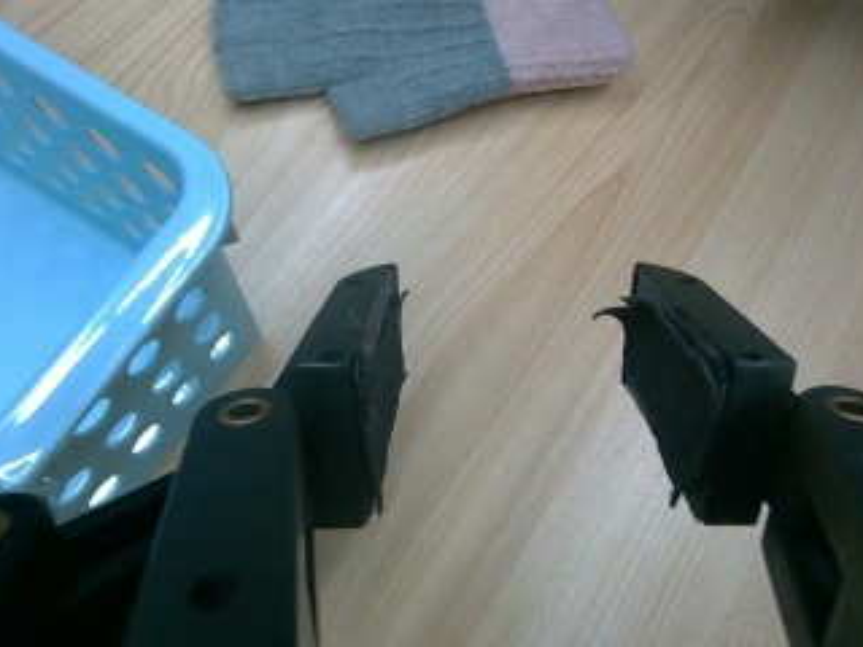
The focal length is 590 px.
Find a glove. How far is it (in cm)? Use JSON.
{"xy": [408, 60], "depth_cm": 22.5}
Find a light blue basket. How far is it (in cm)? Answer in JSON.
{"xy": [82, 332], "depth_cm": 9.7}
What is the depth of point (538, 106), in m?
0.234
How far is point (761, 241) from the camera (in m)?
0.223
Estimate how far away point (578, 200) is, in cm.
22.0
